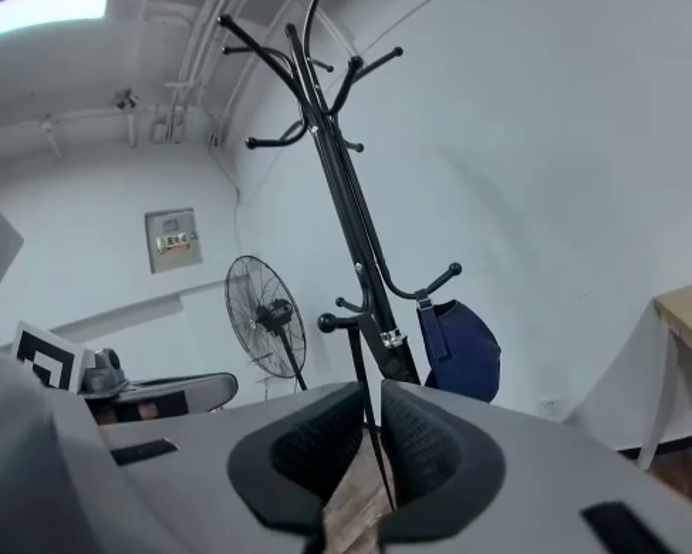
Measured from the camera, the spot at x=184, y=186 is 2.03 m away.
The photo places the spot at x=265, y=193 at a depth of 1.82 m.
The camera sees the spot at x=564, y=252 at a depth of 0.50 m.
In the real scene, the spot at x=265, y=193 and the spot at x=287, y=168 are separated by 0.42 m, point to point.
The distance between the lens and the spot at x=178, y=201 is 1.98 m.
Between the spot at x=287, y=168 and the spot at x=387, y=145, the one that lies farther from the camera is the spot at x=287, y=168.
